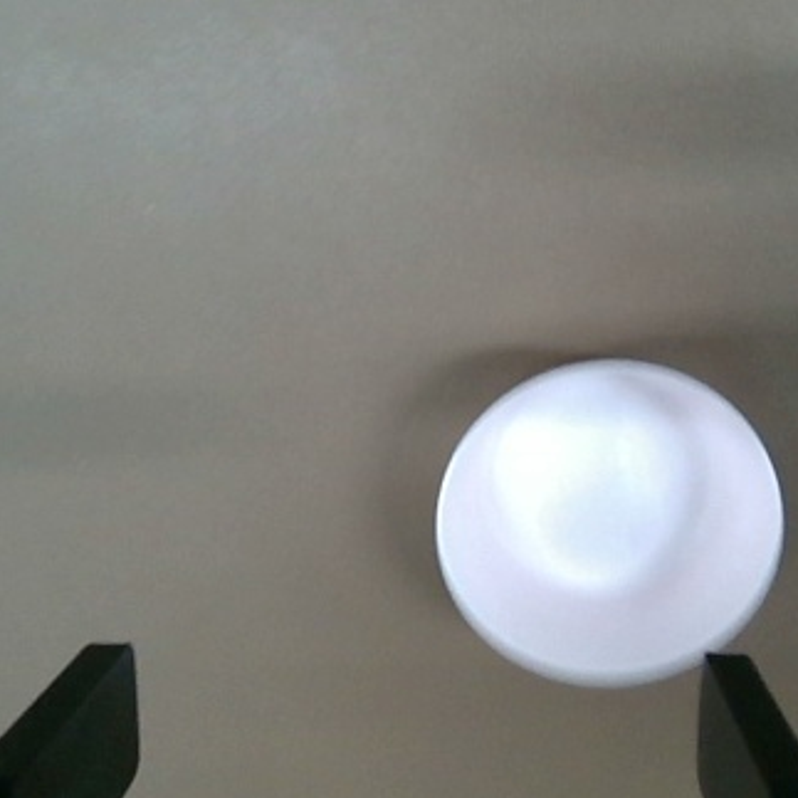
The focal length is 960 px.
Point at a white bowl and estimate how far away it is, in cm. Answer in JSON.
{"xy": [611, 512], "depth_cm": 37.2}
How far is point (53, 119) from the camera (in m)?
0.343
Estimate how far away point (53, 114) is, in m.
0.343
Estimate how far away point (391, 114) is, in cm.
34.0
